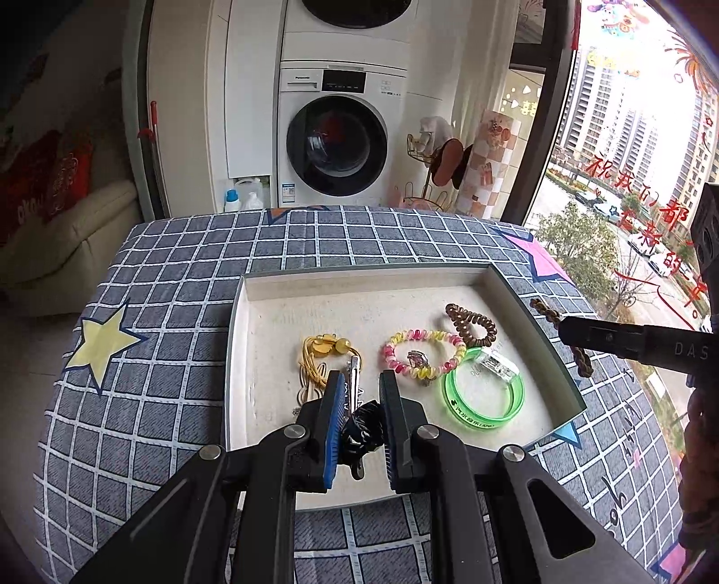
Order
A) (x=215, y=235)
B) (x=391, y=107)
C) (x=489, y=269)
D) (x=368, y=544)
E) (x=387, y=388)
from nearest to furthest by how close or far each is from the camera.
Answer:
1. (x=387, y=388)
2. (x=368, y=544)
3. (x=489, y=269)
4. (x=215, y=235)
5. (x=391, y=107)

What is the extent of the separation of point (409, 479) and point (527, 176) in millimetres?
1318

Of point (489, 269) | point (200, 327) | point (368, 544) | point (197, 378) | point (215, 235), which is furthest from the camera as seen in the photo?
point (215, 235)

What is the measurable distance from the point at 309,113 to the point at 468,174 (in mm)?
748

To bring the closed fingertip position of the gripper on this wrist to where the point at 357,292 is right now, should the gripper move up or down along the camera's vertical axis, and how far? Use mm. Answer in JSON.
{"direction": "up", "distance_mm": 51}

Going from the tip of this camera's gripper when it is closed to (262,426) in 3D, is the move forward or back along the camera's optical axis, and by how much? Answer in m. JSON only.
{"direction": "forward", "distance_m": 0.056}

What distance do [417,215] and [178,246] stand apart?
391mm

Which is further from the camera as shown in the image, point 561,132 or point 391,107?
point 391,107

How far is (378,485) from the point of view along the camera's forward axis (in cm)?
16.5

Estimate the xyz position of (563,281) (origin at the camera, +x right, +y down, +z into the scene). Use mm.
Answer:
(352, -46, 392)

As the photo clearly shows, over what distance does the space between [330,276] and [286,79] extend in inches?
47.66

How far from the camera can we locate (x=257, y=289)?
26.6 cm

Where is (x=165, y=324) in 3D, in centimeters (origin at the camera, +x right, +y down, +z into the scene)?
(-20.8, 1.8, 23.8)

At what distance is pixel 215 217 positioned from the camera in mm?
389

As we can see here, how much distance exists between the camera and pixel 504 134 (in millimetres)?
796

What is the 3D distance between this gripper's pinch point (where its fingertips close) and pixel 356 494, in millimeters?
98

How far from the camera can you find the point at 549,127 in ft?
2.561

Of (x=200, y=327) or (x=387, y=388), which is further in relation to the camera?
(x=200, y=327)

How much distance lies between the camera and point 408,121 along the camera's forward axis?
1.157 meters

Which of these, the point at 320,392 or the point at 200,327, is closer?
the point at 320,392

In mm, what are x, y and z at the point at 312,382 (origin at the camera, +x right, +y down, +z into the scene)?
(-40, 61, 215)

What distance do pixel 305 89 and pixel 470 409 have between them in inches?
53.19

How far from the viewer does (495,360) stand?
23.4cm

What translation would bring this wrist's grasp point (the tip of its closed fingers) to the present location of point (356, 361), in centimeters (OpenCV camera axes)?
(-0.5, 0.9, 9.0)

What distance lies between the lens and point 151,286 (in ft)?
0.901

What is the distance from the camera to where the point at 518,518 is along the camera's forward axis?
0.043 metres

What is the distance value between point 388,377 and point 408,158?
4.732 feet
